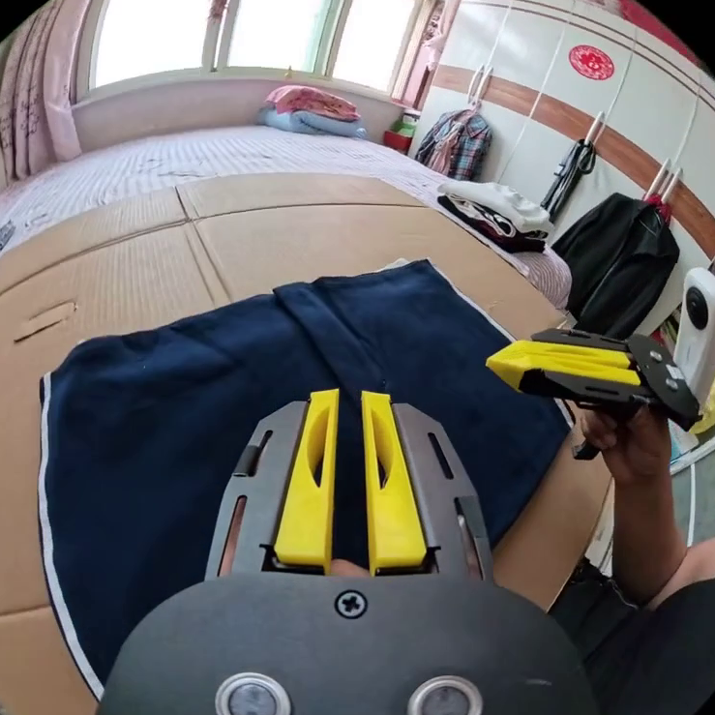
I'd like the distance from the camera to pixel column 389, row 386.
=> Around 37.6 centimeters.
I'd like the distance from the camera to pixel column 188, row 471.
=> Around 24.0 centimeters.
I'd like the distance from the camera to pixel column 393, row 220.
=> Around 88.2 centimeters.
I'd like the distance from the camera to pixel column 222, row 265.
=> Around 50.5 centimeters.
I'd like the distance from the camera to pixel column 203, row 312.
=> Around 41.3 centimeters.
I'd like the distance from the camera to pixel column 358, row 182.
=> Around 112.7 centimeters.
